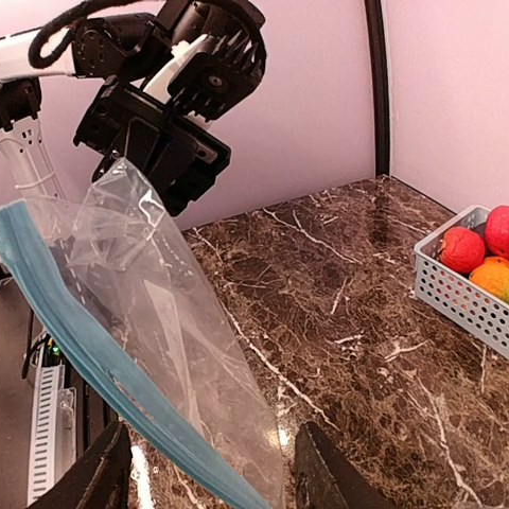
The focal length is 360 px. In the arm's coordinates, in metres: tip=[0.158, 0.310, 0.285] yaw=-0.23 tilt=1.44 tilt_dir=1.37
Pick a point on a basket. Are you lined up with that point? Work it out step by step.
Basket: pixel (505, 329)
Where the gripper would land if lowered vertically: below the picture
Error right in the picture: about 0.323 m
Error up in the picture: about 0.186 m
Picture right, in the arm's axes = (cos(yaw), sin(yaw)) = (cos(-0.23), sin(-0.23)) = (0.974, -0.228)
Picture up, in the arm's axes = (-sin(yaw), cos(yaw)) = (0.228, 0.974)
Move = error right * picture right + error up * picture up = 0.323 * (0.974, -0.228) + 0.186 * (0.228, 0.974) = (0.357, 0.108) m
New position = tip + move = (0.158, 0.310) + (0.357, 0.108) = (0.515, 0.418) m
Distance to move = sqrt(0.357^2 + 0.108^2) = 0.373 m
Lined up (within 0.02 m)? 0.373 >= 0.02, so no
